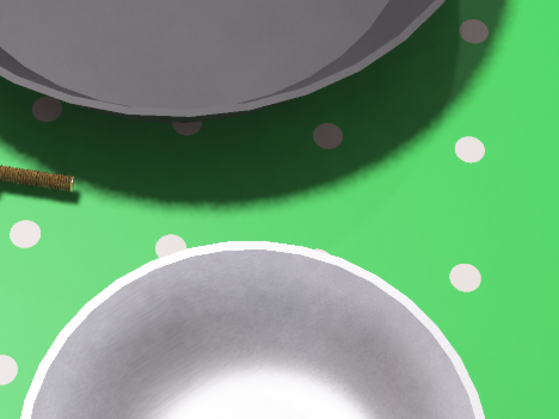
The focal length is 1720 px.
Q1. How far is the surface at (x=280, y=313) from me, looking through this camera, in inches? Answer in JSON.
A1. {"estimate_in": 23.1}

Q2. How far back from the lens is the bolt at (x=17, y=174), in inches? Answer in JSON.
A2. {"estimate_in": 24.2}

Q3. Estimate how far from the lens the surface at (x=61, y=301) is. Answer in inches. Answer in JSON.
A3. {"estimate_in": 23.7}

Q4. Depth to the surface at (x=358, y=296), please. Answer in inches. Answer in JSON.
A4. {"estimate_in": 22.7}

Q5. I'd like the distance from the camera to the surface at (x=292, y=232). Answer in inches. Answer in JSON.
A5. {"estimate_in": 24.4}

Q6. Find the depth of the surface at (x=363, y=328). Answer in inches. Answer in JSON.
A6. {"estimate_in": 22.9}

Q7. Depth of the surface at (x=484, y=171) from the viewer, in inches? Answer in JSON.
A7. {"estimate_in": 25.0}

